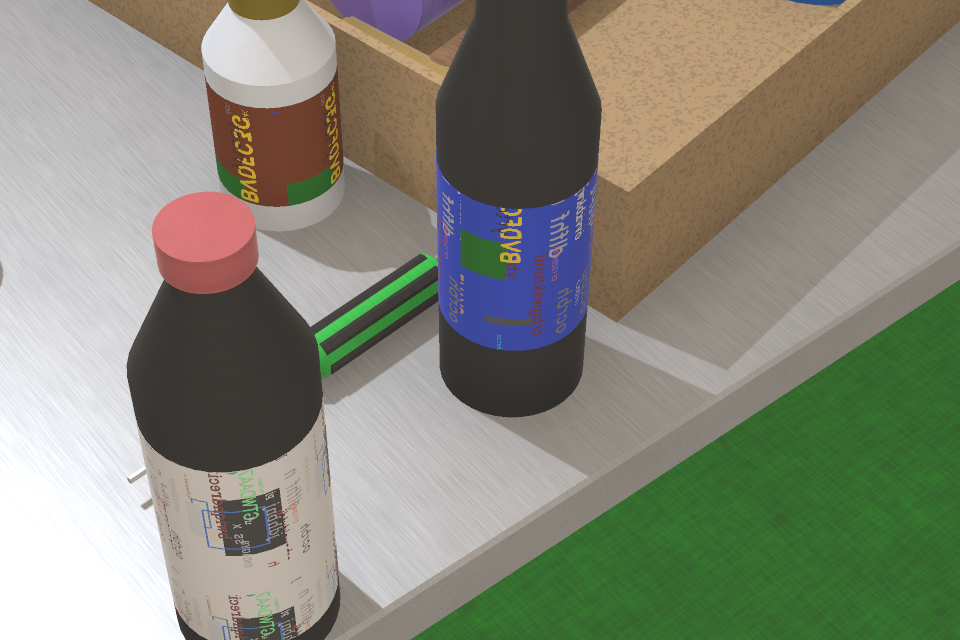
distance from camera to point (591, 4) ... 35.6 inches
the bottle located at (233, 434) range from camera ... 21.2 inches
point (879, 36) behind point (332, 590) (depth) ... 7.6 inches
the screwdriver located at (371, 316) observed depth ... 28.6 inches
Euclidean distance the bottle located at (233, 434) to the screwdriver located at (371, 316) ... 7.7 inches
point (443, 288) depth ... 27.1 inches
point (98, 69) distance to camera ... 34.2 inches
